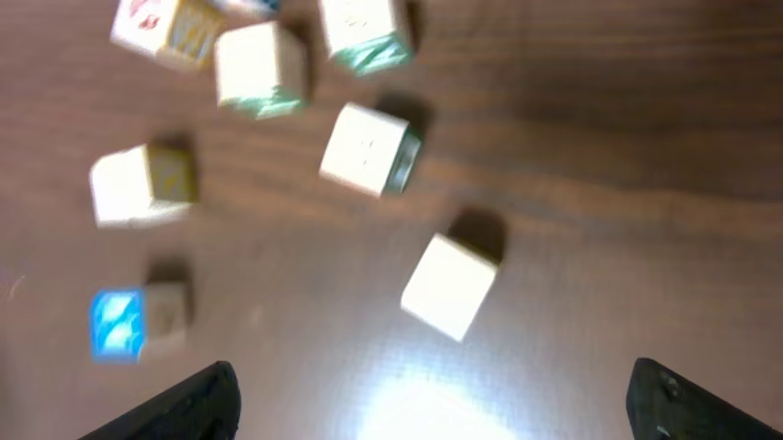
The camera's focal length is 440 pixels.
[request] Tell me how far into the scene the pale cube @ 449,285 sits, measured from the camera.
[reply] 0.175 meters.
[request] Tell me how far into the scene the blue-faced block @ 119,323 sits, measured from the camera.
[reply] 0.214 meters.
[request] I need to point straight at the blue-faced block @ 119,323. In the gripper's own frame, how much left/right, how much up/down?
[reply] 0.152 meters to the left and 0.056 meters down.
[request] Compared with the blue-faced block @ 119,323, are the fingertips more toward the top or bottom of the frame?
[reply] Bottom.
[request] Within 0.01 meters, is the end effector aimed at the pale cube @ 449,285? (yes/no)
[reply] No.
